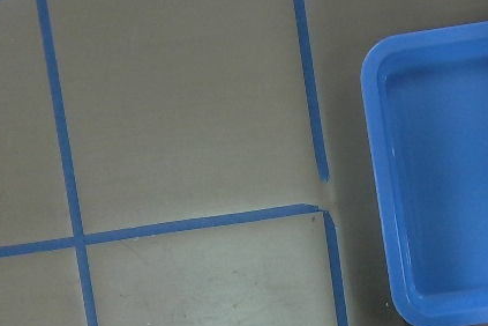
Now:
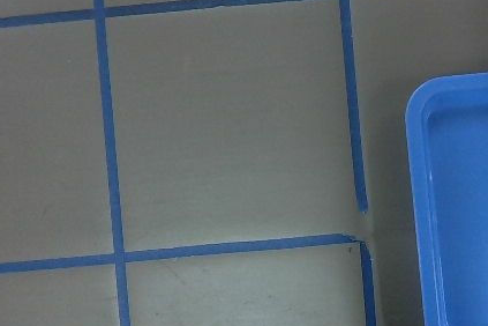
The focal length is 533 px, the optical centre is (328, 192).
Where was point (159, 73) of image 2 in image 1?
[106, 48]
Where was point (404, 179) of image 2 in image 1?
[365, 144]
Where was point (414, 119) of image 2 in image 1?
[370, 81]
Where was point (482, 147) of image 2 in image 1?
[444, 106]
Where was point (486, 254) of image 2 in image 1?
[452, 216]
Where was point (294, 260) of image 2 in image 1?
[257, 233]
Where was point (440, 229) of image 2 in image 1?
[404, 193]
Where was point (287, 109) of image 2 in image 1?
[241, 78]
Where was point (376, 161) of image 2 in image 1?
[335, 127]
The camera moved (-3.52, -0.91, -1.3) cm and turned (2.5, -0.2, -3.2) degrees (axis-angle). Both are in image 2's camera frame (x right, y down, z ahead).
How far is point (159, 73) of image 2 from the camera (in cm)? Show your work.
In image 1: (106, 48)
Lens distortion: small
With the camera's turn undone = (106, 48) rotated by (-2.5, 0.2, 3.2) degrees = (118, 61)
Parallax in x = 118 - 159 = -41 px
Pixels from centre = 118 - 328 = -210 px
Depth = (focal length * move right - pixels from centre * move ahead) / parallax = (533 * (-3.52) - (-210) * (-1.3)) / (-41) = (-1876.16 - 273) / (-41) = -2149.16 / (-41) = 52.4 cm
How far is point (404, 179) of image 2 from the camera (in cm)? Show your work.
In image 1: (365, 144)
Lens distortion: small
With the camera's turn undone = (365, 144) rotated by (-2.5, 0.2, 3.2) degrees = (369, 170)
Parallax in x = 369 - 404 = -35 px
Pixels from centre = 369 - 328 = 41 px
Depth = (focal length * move right - pixels from centre * move ahead) / parallax = (533 * (-3.52) - 41 * (-1.3)) / (-35) = (-1876.16 - (-53.3)) / (-35) = -1822.86 / (-35) = 52.1 cm
